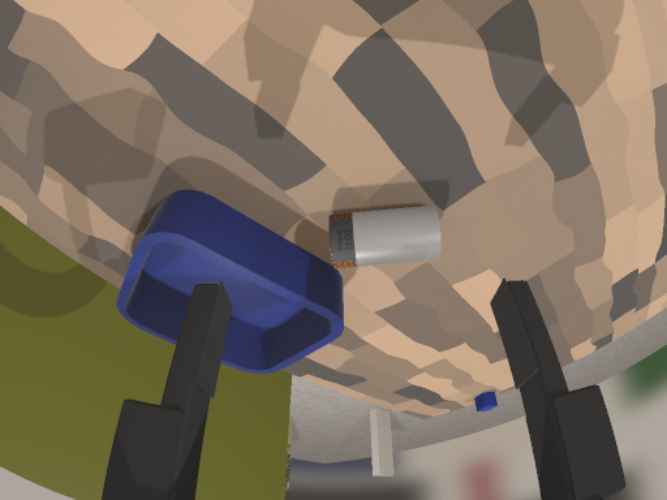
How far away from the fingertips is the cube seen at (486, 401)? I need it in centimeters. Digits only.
34.7
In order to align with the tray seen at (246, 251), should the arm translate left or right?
left
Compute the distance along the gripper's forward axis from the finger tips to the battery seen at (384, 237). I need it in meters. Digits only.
0.038
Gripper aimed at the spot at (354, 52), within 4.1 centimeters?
no
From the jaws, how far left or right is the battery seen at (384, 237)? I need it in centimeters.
right 1.1
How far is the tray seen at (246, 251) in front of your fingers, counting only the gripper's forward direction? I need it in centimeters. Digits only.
3.8
